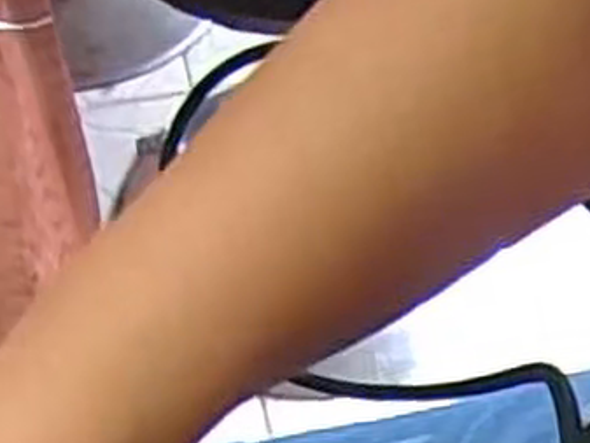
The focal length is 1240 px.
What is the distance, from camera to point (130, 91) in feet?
4.399

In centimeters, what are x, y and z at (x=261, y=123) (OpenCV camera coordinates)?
(-0.8, -2.3, 29.3)

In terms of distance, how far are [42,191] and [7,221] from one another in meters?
0.360

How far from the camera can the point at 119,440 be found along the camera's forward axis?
269 millimetres

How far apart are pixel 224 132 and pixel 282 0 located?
1.614ft

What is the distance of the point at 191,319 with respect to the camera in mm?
274

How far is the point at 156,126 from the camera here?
1.334m

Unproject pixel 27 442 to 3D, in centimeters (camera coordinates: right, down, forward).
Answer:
(-5.7, 4.7, 26.3)

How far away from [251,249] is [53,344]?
0.160 ft

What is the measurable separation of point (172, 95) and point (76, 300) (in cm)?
109.1

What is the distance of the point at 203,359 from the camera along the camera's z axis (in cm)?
27.5

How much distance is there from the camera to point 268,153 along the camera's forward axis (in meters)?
0.287

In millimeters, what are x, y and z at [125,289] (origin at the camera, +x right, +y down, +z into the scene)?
(-38, 15, 275)

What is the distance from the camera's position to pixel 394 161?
0.288m

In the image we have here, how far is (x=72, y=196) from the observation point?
811 mm

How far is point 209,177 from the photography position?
0.944 feet

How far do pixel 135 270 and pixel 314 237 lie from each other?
1.61 inches

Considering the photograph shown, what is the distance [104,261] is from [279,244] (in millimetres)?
40
